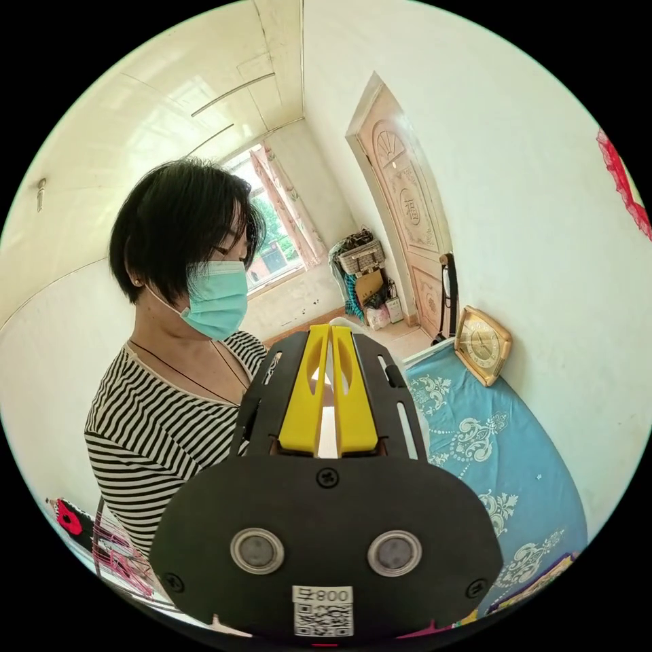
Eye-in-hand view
**i need the depth for the spot at (x=256, y=301)
Answer in a sentence.**
That's 3.02 m.

**Camera-to-spot at (x=416, y=280) range? Tell me briefly.**
Close to 1.74 m.

**Which sits further from the lens, the spot at (x=338, y=197) or the spot at (x=354, y=492)? Answer in a sentence.**
The farther one is the spot at (x=338, y=197).

